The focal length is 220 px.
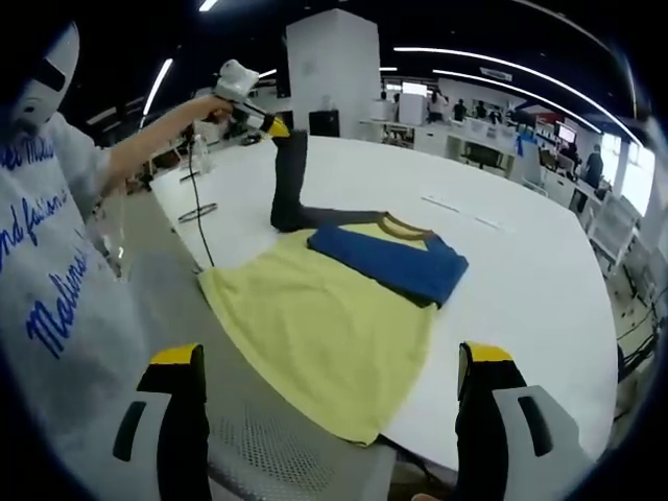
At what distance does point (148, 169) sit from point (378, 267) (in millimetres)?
5757

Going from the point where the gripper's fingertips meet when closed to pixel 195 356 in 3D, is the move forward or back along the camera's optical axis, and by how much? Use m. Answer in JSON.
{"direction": "back", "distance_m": 0.045}

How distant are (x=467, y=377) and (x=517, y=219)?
0.699 meters

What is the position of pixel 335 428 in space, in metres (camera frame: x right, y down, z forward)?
(0.005, 0.190, 0.179)

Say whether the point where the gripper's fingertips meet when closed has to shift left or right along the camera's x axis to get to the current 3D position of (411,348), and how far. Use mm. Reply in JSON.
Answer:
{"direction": "right", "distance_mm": 97}

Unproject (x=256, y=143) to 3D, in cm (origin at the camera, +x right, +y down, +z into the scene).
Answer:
(-57.7, -82.2, 149.0)

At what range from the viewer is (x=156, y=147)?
0.960 feet

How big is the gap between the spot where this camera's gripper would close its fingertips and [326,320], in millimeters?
189

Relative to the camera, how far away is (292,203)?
47.7cm

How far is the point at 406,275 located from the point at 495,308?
177 mm

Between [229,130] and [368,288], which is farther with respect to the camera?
[229,130]

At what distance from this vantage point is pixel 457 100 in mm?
4399

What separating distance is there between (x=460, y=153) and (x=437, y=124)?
1.623 ft

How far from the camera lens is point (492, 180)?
2.524 ft

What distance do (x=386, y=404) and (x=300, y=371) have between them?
0.115 metres

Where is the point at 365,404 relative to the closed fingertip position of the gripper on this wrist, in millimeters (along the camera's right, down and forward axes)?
(28, 122, 80)

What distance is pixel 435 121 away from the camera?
8.528 ft

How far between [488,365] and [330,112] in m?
2.950

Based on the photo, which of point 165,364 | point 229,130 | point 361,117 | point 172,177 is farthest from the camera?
point 229,130

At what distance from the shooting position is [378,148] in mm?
1093

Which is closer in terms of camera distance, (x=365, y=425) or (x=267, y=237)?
(x=365, y=425)

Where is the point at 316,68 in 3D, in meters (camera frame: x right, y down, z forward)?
(-0.204, -2.568, 2.328)

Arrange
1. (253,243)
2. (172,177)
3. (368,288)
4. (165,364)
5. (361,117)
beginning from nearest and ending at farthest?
(165,364), (368,288), (253,243), (172,177), (361,117)

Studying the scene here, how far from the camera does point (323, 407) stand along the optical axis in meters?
0.204

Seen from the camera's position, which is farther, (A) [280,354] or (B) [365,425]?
(A) [280,354]

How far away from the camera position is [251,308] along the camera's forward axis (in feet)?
1.081

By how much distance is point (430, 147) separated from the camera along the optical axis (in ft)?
6.806
